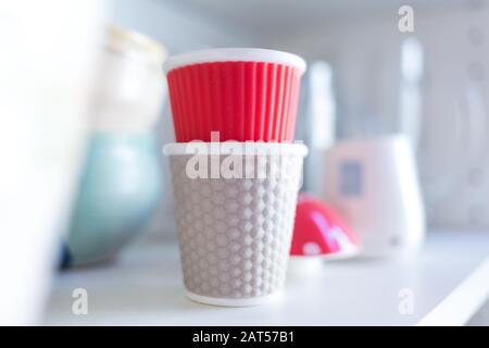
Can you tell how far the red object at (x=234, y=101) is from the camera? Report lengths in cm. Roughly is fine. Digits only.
40
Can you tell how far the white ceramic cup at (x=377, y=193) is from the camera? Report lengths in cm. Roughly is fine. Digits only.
55
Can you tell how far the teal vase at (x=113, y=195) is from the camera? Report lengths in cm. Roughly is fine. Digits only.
48
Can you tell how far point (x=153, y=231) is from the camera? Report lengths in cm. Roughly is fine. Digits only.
67
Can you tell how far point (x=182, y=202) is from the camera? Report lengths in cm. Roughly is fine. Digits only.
42
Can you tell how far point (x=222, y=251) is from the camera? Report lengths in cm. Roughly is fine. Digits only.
40
